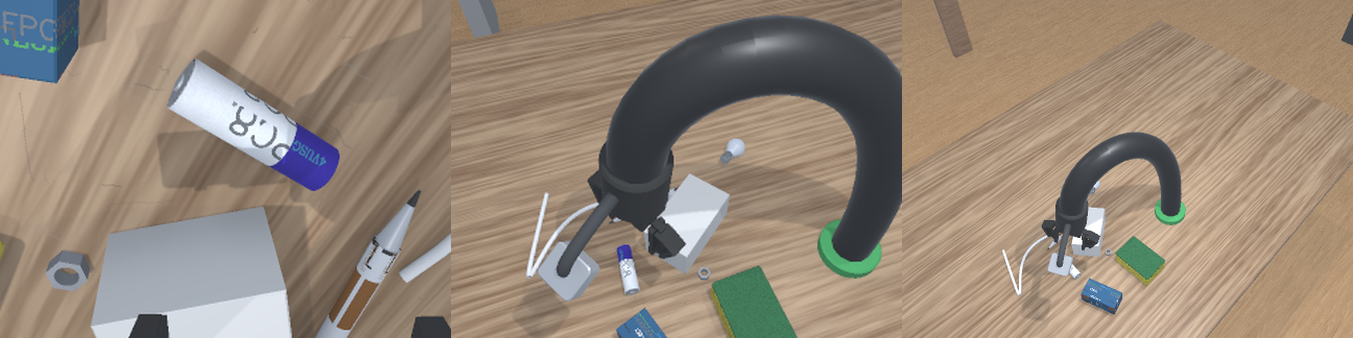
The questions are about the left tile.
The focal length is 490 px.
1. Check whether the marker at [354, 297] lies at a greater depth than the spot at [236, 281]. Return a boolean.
True
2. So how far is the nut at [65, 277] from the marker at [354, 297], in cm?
roughly 14.2 cm
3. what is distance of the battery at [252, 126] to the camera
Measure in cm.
About 18.6 cm from the camera.
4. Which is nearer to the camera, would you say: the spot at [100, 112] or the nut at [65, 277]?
Pretty sure it's the spot at [100, 112].
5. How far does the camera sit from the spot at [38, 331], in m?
Estimated at 0.253 m.
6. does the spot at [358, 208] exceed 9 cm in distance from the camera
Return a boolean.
True
